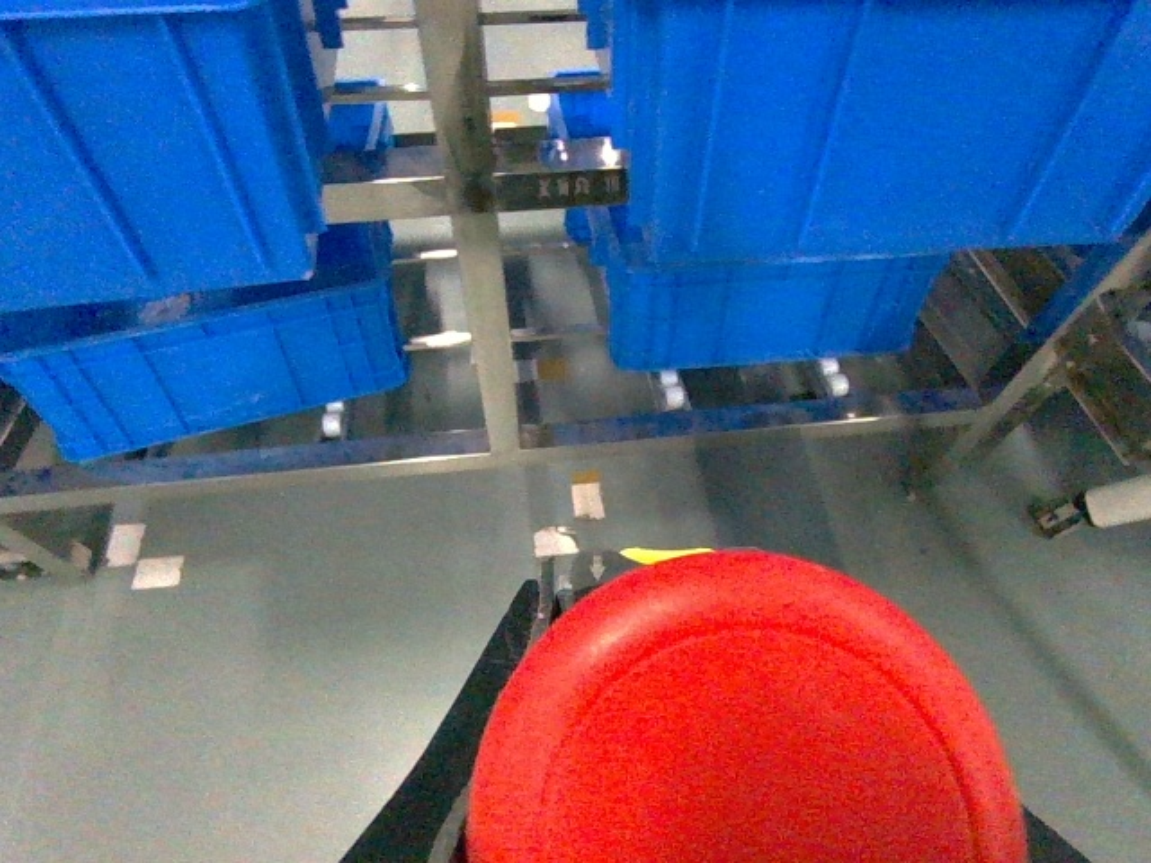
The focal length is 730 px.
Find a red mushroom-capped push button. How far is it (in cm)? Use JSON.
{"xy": [747, 721], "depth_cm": 6.1}
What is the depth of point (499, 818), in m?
0.060
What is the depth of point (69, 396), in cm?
79.9
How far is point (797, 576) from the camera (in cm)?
6.3
